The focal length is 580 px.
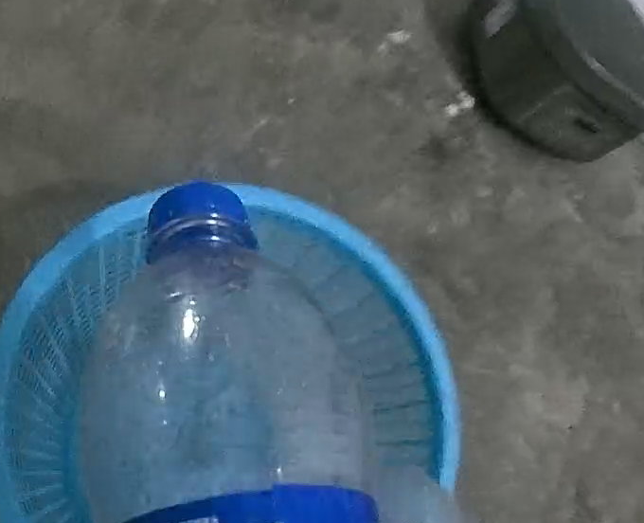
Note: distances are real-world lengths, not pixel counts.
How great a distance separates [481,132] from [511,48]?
12.2cm

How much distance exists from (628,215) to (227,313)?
90.6 centimetres

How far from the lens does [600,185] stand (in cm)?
84.1

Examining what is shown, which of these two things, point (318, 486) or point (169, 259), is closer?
point (318, 486)

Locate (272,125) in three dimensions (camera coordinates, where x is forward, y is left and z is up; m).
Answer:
(0.598, 0.048, 0.143)

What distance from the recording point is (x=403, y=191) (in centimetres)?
64.2

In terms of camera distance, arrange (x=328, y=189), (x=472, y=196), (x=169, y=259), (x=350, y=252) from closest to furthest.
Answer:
1. (x=169, y=259)
2. (x=350, y=252)
3. (x=328, y=189)
4. (x=472, y=196)

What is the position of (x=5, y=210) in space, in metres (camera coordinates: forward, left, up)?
(0.452, 0.267, 0.057)

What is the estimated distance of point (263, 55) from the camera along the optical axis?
62.9cm

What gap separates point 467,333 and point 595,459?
0.836 feet

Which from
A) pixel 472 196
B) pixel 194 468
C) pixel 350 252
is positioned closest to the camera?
pixel 194 468

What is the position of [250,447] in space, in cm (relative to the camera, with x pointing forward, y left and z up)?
(9.3, 1.2, -3.1)

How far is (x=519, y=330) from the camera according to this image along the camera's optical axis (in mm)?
655

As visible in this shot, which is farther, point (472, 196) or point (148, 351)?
point (472, 196)

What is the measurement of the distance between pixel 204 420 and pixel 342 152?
0.55m

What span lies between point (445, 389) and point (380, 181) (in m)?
0.35

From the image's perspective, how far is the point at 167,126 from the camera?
546 millimetres

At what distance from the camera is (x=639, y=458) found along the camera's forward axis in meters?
0.70

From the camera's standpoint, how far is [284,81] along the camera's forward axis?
62.7 cm

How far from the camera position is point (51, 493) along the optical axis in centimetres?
23.6

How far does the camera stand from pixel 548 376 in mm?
656

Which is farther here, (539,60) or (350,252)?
(539,60)

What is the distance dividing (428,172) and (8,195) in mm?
446
